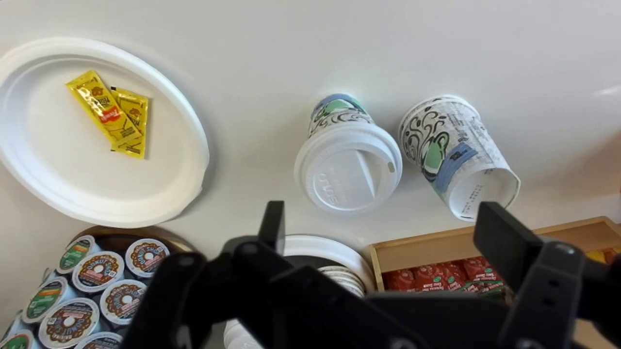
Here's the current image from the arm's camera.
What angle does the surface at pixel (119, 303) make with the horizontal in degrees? 85°
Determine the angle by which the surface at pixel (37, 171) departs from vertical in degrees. 48°
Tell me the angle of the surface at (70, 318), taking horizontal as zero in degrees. 83°
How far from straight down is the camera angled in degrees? 34°
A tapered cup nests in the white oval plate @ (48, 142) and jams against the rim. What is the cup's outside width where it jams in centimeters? 20.0 centimetres
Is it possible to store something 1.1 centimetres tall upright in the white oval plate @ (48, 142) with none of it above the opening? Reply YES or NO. YES
